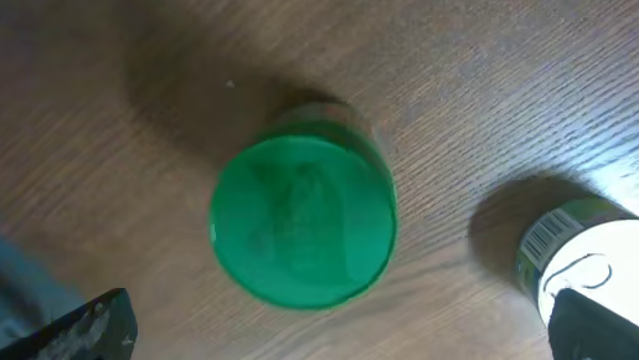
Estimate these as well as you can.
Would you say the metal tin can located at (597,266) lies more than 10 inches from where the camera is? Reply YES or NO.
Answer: NO
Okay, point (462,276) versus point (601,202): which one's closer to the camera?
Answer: point (601,202)
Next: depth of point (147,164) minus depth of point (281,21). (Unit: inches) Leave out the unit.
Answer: 1.3
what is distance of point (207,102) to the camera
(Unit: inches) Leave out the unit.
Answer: 8.4
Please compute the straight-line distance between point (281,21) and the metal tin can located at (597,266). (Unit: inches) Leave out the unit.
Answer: 7.8
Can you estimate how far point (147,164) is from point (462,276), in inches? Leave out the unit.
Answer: 7.5
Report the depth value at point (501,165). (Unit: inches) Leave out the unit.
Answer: 8.3
